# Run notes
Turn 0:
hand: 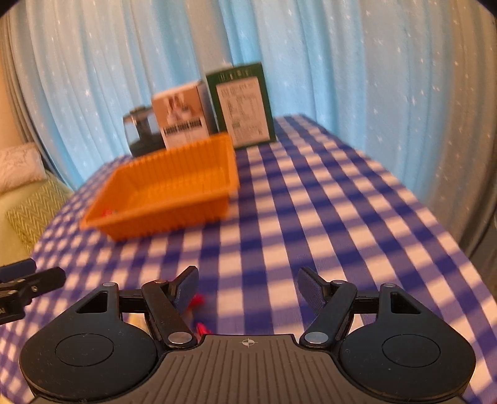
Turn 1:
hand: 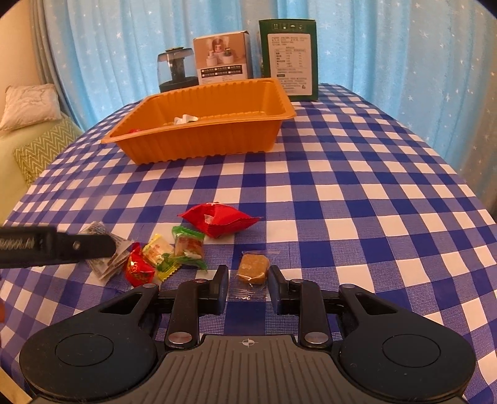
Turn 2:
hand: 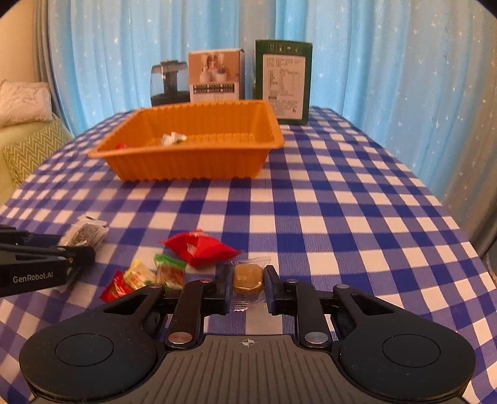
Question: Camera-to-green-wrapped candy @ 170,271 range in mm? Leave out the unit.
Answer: 177

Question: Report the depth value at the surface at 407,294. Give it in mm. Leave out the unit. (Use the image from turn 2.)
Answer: 170

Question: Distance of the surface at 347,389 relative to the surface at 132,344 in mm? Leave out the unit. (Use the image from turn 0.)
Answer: 55

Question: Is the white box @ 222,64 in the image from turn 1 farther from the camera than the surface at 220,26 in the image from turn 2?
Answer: no

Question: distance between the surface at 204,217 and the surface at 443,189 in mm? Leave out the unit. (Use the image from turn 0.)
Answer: 1140

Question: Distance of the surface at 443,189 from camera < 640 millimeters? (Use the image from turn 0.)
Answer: no

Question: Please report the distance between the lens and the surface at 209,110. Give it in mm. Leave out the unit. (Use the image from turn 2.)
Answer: 419

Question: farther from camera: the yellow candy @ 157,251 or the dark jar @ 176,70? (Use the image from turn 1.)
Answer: dark jar

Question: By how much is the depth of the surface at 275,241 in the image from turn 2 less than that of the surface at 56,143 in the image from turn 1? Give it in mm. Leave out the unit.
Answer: 668

